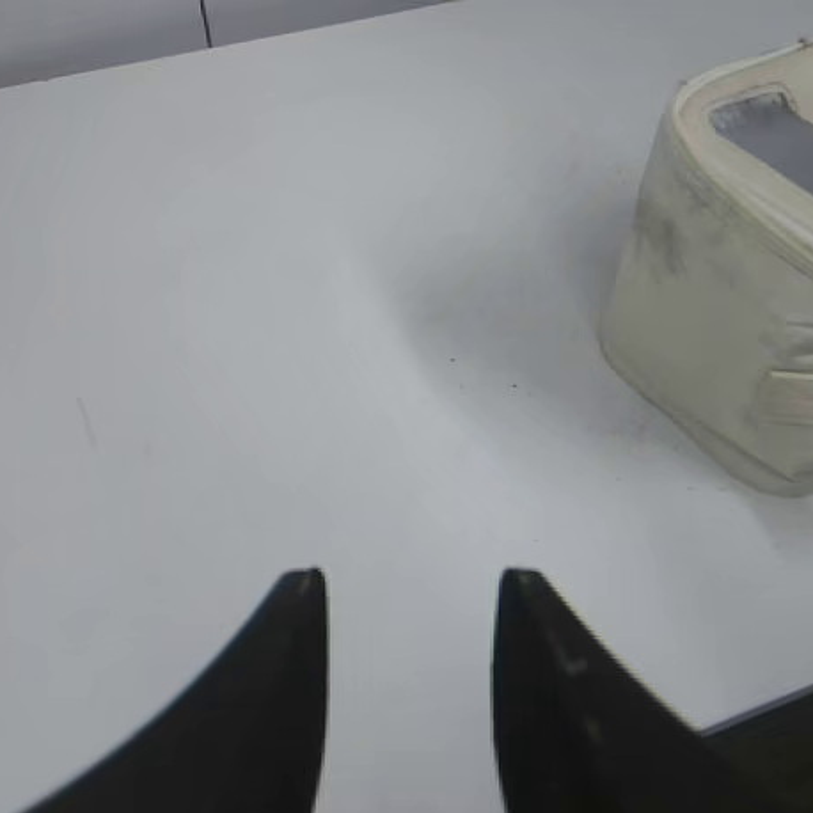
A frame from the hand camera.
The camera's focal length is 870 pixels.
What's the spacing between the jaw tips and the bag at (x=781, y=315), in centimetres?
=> approximately 27.0 centimetres
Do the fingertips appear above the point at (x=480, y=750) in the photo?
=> yes
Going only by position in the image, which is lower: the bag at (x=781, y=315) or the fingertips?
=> the fingertips
